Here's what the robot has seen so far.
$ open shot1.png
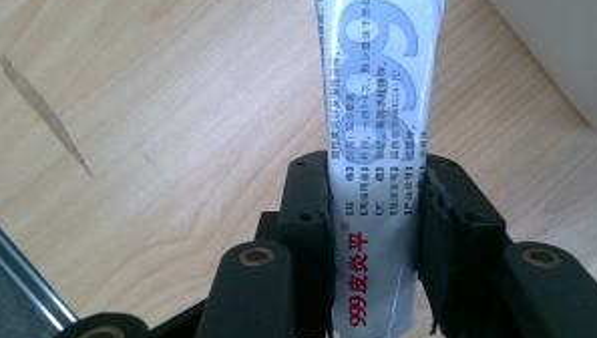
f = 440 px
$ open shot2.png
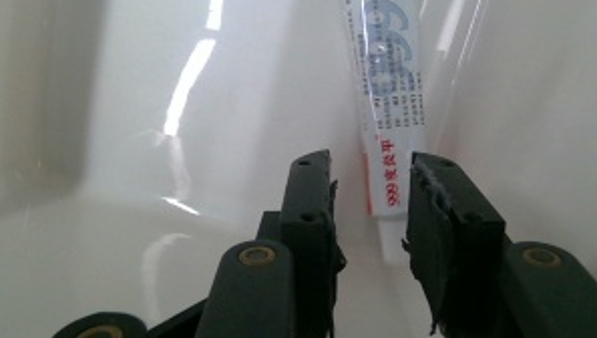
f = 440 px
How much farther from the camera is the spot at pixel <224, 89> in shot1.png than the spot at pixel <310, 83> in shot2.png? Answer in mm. 87 mm.
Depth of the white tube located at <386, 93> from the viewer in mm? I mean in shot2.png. About 154 mm.
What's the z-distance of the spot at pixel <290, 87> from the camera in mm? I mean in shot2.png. About 164 mm.
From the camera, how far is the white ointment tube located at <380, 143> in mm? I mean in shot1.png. About 91 mm.
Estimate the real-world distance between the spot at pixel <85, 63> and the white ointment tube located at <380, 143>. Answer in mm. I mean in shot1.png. About 228 mm.
